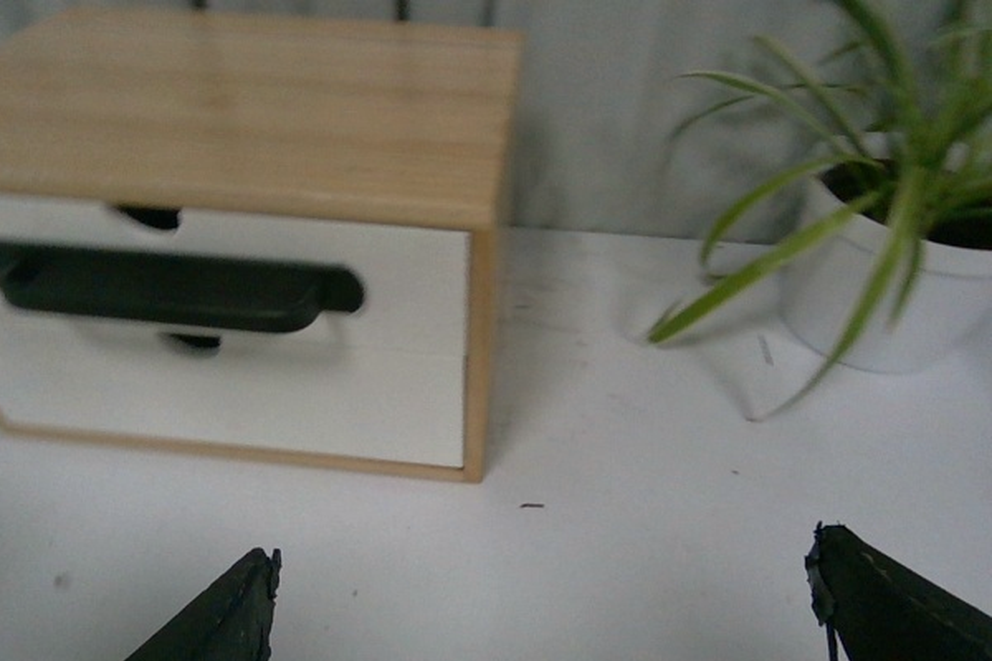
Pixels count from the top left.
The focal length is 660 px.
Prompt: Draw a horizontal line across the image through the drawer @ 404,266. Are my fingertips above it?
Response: No

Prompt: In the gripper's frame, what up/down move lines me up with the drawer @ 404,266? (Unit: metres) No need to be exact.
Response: 0.03 metres down

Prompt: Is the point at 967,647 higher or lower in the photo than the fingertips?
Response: Lower

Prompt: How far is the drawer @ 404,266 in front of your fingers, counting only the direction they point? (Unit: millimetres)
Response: About 237 millimetres

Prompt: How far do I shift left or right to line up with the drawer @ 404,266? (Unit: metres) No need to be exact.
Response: 0.04 metres left

